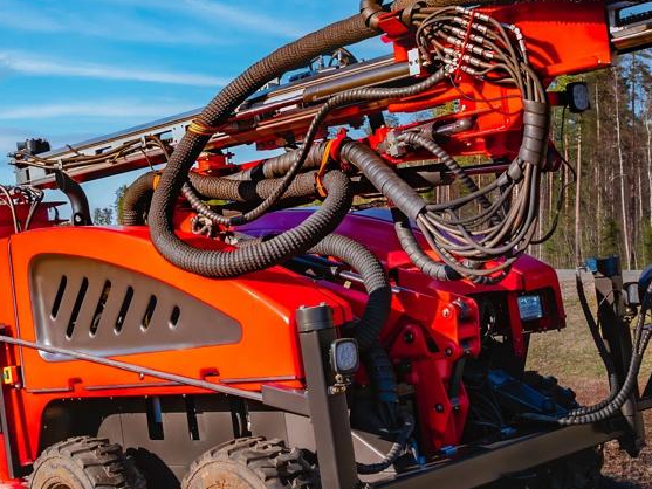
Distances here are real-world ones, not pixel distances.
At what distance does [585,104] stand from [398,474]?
6.76 feet

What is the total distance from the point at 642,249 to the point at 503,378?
4318 cm

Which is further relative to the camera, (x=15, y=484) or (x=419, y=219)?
(x=15, y=484)

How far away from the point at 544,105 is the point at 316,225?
1.33 meters

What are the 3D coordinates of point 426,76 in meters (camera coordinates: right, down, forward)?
(0.52, -0.87, 5.42)

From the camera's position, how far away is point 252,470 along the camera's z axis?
17.6 feet

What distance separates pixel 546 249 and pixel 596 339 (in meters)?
44.7

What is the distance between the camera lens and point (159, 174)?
6.52 metres

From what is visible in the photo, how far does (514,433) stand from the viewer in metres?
6.14

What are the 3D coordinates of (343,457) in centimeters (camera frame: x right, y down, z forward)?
(9, 100, 496)

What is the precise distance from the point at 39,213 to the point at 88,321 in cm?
134

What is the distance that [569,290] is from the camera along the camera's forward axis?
21.6 meters

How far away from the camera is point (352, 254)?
5.92 m

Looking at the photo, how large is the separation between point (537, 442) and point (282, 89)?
2.48 m

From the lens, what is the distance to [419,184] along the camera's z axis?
18.7 ft

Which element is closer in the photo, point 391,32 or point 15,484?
point 391,32

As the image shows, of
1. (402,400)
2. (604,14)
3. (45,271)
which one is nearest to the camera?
(604,14)

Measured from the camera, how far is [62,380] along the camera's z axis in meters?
7.03

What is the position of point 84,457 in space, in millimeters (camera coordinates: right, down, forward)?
(-1449, 1293, 6512)

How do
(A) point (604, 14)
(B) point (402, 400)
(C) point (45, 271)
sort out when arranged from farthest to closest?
1. (C) point (45, 271)
2. (B) point (402, 400)
3. (A) point (604, 14)

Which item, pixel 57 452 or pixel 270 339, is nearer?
pixel 270 339

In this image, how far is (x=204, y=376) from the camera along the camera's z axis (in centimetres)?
583

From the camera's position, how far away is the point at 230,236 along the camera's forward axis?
6.63 m
